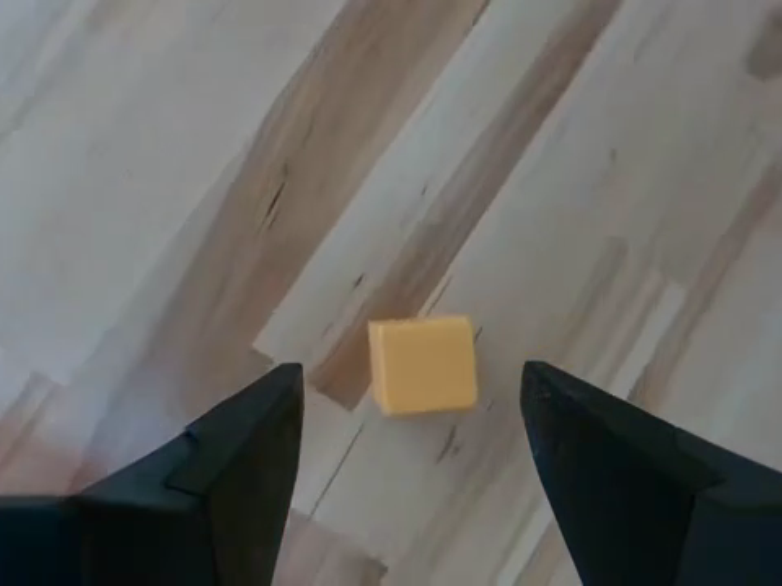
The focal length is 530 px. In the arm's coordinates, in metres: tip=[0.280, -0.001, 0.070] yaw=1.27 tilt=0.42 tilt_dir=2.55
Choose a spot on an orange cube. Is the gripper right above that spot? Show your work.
Orange cube: pixel (421, 365)
Going straight down, the gripper lands at: (381, 369)
Offset right in the picture ≈ 0.013 m
Offset up in the picture ≈ 0.001 m
Picture right, in the arm's axes = (cos(yaw), sin(yaw)) = (cos(1.27), sin(1.27)) = (0.296, 0.955)
Picture up, in the arm's axes = (-sin(yaw), cos(yaw)) = (-0.955, 0.296)
Move = offset right × picture right + offset up × picture up = 0.013 × (0.296, 0.955) + 0.001 × (-0.955, 0.296) = (0.003, 0.013) m
Goal = tip + move = (0.280, -0.001) + (0.003, 0.013) = (0.283, 0.012) m
Distance to move = √(0.003² + 0.013²) = 0.013 m
Lined up (within 0.02 m)? 0.013 < 0.02, so yes
